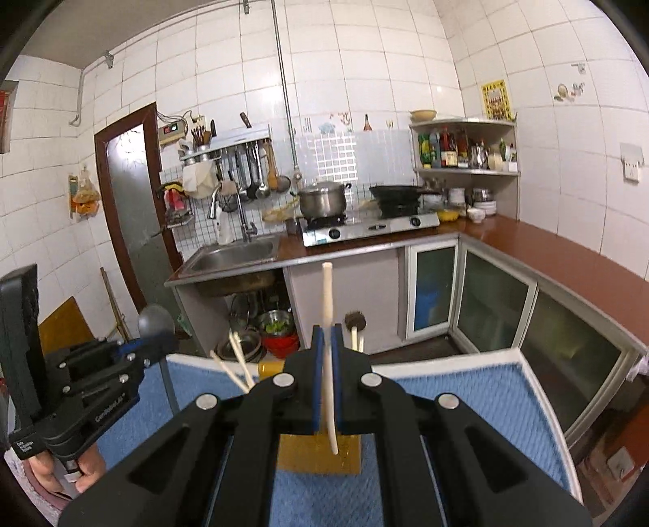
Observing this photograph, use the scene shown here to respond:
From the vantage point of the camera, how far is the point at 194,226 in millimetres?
1533

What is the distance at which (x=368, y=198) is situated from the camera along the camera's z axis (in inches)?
64.06

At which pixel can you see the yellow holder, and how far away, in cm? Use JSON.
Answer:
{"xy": [320, 454], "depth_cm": 24.3}

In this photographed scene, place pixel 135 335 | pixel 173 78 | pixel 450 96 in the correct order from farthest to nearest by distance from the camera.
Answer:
pixel 135 335 → pixel 450 96 → pixel 173 78

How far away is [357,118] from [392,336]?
1411 mm

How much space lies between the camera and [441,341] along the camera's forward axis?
1427 millimetres

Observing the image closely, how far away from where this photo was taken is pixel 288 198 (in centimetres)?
153.6

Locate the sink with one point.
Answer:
(233, 258)

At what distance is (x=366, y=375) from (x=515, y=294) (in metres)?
1.070

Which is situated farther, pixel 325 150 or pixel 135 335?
pixel 135 335

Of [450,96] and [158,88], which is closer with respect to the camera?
[158,88]

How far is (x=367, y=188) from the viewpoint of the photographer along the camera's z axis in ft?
5.261

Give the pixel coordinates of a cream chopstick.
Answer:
(328,292)

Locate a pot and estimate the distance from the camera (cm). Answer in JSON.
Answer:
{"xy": [324, 200], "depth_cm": 120.5}

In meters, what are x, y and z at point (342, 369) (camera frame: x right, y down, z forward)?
(0.007, 0.039, 0.089)

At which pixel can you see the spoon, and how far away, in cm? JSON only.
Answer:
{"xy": [155, 320], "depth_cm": 17.3}

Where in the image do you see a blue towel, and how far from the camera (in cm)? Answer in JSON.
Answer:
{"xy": [466, 389], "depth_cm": 36.9}

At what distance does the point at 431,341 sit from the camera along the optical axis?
1445mm

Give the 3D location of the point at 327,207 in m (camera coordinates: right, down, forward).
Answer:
(0.012, -0.292, 1.218)

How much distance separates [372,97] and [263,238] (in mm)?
1188

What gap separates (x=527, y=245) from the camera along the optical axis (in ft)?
2.870

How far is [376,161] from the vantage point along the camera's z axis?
1.545m

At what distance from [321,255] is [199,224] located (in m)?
0.970
